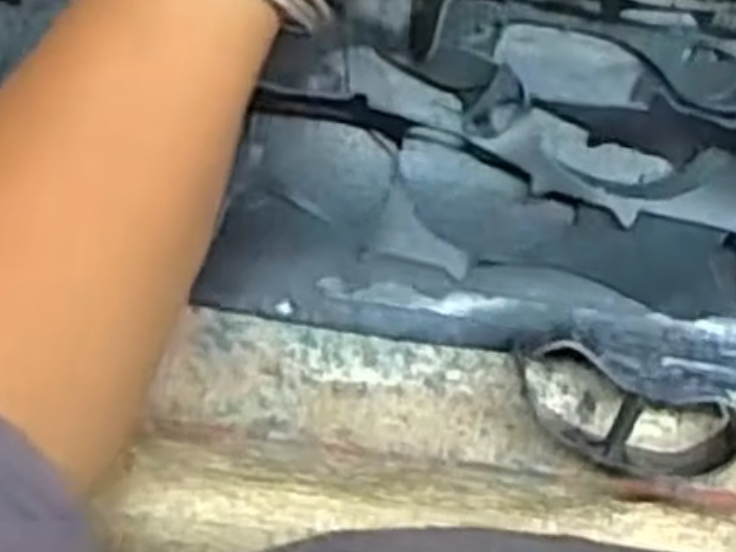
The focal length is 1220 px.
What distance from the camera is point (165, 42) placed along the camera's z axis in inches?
13.08

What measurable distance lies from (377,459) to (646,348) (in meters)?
0.11

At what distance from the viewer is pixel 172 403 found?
0.45 m

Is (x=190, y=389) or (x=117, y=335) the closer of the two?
(x=117, y=335)

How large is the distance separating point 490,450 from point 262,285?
0.338 ft

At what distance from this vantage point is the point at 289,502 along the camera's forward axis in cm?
42.2

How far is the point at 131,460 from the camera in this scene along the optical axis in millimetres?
417

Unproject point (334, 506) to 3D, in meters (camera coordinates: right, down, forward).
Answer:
(-0.011, 0.078, 0.422)

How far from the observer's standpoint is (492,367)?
450mm

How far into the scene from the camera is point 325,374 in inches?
17.73

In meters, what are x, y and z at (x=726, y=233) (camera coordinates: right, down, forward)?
(0.130, -0.015, 0.433)

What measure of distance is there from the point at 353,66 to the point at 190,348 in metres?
0.12

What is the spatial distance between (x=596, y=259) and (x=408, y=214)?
0.07m

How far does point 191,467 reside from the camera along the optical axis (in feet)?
1.39

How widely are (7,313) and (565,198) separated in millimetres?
202

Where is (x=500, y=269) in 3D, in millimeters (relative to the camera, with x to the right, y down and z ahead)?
(49, -2, 447)

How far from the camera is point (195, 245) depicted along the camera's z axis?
372mm

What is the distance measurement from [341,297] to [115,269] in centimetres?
12.0

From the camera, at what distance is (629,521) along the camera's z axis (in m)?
0.42

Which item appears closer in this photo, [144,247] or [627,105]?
[144,247]
